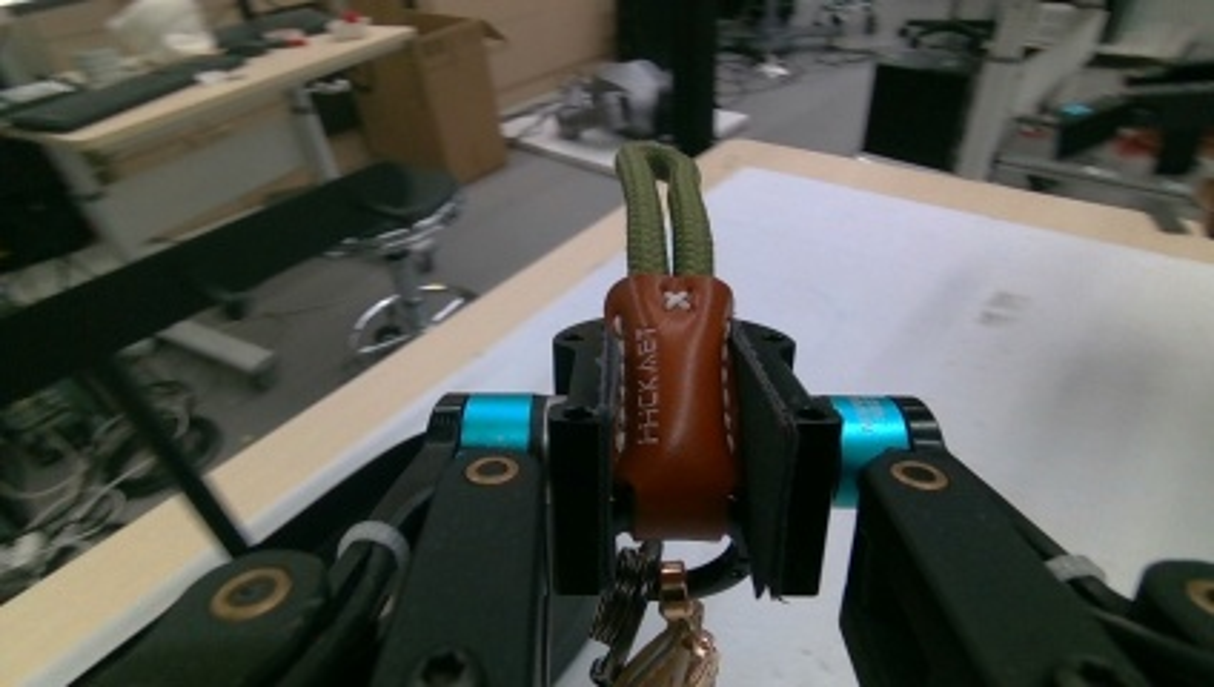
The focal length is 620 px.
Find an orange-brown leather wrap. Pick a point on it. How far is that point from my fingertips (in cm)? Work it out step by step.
Where the fingertips would meet: pixel (664, 378), depth ≈ 11.2 cm
Orange-brown leather wrap: pixel (677, 410), depth ≈ 9.2 cm
Ahead = object depth - fingertip depth = 9.2 - 11.2 = -2.0 cm
Right of the fingertips ≈ 0.0 cm
Down from the fingertips ≈ 0.4 cm
Distance = sqrt(ahead^2 + right^2 + down^2) = sqrt((-2.0)^2 + 0.0^2 + 0.4^2) = 2.0 cm
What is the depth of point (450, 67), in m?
2.150
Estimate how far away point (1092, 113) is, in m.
0.339
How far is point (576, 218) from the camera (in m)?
2.156
